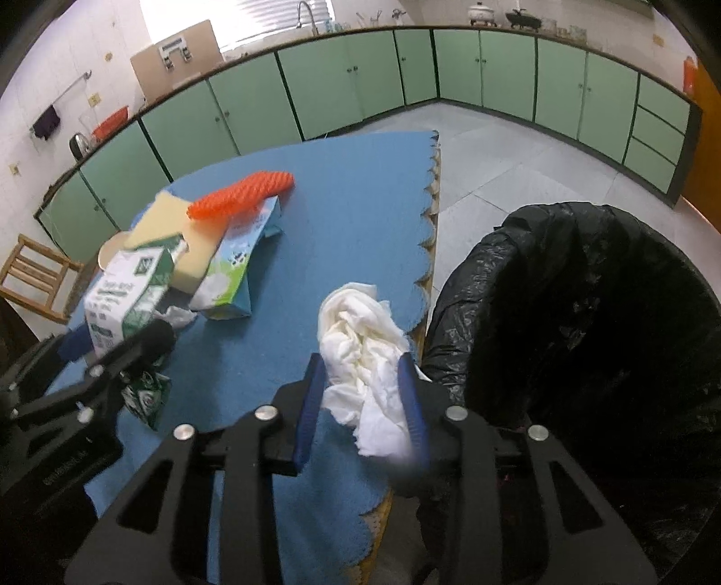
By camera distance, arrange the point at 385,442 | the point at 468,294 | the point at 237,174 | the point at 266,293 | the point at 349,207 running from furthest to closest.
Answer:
the point at 237,174, the point at 349,207, the point at 266,293, the point at 468,294, the point at 385,442

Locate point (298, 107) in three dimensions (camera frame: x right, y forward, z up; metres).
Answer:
(-0.393, 1.392, 1.160)

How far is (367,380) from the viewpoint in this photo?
11.4cm

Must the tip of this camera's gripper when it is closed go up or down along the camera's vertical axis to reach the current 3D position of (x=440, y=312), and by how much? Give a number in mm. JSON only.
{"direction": "up", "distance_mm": 27}

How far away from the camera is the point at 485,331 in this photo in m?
0.139

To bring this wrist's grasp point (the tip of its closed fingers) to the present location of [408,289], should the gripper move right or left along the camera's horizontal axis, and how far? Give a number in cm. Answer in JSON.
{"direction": "right", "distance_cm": 2.9}

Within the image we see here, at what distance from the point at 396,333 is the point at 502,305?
76 mm

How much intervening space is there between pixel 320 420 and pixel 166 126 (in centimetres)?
164.9

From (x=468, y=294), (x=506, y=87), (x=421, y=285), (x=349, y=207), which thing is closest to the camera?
(x=468, y=294)

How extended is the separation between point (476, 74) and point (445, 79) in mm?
327

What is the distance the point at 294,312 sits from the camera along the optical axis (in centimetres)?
19.1

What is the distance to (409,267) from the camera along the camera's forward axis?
7.51 inches

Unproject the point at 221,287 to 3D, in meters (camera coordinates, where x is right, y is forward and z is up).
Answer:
(-0.102, 0.182, 0.005)

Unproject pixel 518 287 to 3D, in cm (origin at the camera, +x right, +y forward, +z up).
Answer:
(10.5, 16.5, 0.5)

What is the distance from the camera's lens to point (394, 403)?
0.104 metres

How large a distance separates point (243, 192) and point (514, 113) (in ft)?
6.950

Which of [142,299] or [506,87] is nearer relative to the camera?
[142,299]

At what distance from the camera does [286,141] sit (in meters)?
1.507

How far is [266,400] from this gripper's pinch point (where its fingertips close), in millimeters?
70

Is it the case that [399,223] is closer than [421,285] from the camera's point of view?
No

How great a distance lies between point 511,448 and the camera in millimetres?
62

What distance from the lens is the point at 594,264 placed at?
0.577 feet

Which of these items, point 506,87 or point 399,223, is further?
point 506,87

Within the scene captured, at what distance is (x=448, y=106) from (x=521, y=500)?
2.504 metres

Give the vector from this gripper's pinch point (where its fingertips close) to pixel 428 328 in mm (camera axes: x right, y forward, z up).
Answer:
(38, 29, 17)

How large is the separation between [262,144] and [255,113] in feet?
0.687

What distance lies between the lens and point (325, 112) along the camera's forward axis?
1.508 meters
